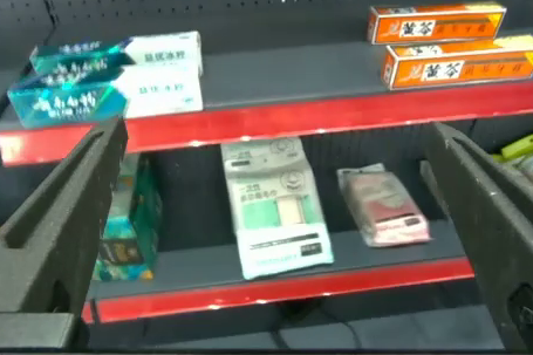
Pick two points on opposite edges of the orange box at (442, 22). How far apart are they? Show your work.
Physical size ≈ 19.6 cm
Edge pixels: (368, 26), (502, 19)
Size in the image = √((502 - 368)² + (26 - 19)²) = 134 px
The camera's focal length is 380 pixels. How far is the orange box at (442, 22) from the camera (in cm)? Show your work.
Distance from the camera = focal length × physical size / size in the image = 380 × 19.6 / 134 = 55.6 cm
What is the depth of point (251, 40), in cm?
59.1
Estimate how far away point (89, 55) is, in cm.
47.5
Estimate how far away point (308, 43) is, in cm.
57.9
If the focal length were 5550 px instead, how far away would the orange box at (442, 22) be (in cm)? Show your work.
Distance from the camera = focal length × physical size / size in the image = 5550 × 19.6 / 134 = 811.8 cm
